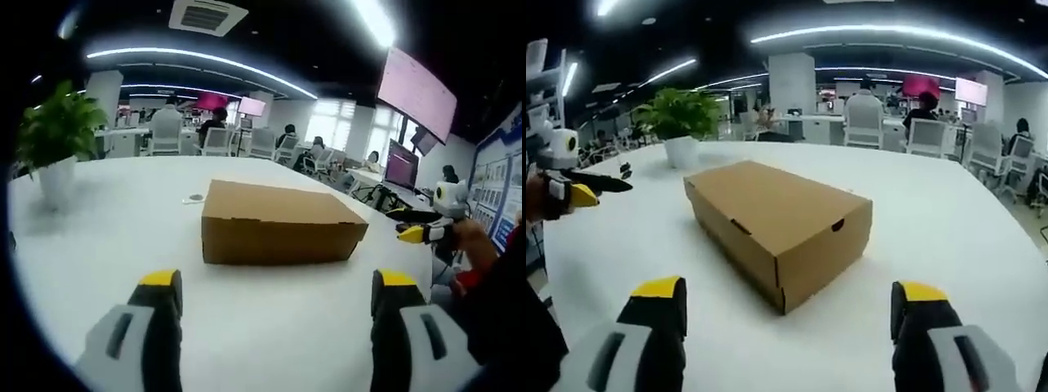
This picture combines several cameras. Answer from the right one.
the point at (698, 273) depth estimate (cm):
26
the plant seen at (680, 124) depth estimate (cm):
67
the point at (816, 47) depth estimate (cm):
397
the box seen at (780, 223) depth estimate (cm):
21
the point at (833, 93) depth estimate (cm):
491
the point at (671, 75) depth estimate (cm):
412
